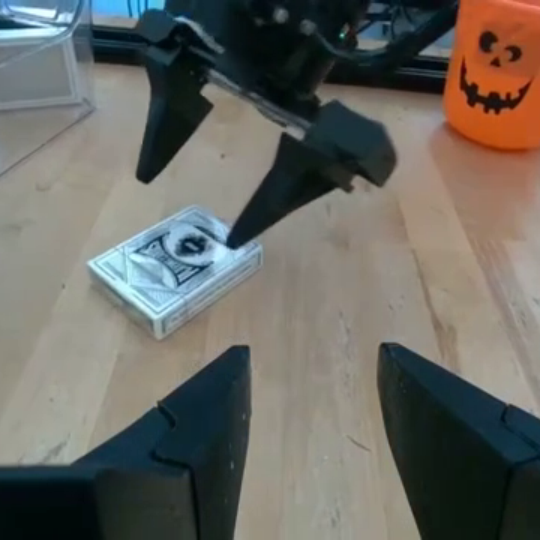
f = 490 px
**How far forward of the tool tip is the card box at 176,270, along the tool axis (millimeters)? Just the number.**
185

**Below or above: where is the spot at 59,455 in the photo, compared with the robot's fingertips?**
below

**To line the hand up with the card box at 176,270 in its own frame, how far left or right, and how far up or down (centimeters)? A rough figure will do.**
7 to the left, 4 down

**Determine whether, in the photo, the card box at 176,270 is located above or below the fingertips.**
above

